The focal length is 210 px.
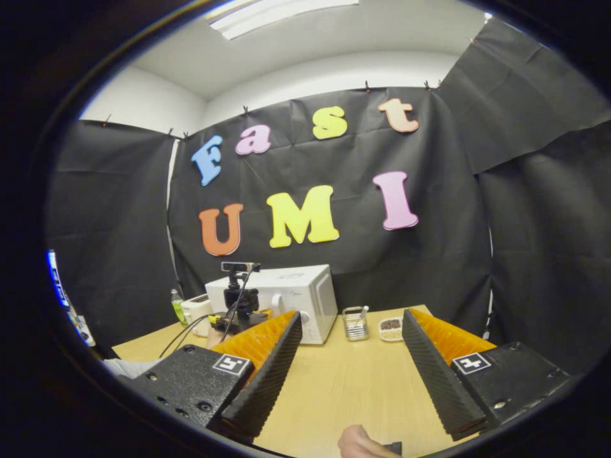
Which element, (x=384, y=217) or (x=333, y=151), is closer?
(x=384, y=217)

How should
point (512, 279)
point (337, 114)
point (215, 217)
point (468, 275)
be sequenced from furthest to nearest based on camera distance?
point (215, 217)
point (337, 114)
point (468, 275)
point (512, 279)

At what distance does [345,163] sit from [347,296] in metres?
0.738

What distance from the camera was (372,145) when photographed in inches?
35.49

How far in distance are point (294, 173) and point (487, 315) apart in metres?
1.361

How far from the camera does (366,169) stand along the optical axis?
909 mm

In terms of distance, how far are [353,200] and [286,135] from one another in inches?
22.85

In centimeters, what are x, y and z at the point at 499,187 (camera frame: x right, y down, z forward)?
(80.1, -21.4, 55.2)

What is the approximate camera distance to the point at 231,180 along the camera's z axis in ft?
3.651

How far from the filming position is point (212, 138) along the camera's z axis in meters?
1.167

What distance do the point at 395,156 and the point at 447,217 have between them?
42.1cm

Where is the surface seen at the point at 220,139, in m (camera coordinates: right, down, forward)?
(-0.589, -0.658, 1.151)

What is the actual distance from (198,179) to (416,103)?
1428mm

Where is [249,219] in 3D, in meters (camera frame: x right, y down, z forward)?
(-0.304, -0.060, 1.067)

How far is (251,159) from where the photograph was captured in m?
1.092

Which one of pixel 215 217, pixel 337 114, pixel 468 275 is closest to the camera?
pixel 468 275

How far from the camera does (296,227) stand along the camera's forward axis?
996 millimetres

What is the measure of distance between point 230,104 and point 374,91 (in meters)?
1.420

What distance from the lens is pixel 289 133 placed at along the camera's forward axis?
40.96 inches

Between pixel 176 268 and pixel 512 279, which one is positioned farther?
pixel 176 268

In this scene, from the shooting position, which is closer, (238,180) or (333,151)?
(333,151)

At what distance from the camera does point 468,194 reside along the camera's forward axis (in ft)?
2.398

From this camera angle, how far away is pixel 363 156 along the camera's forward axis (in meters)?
0.918
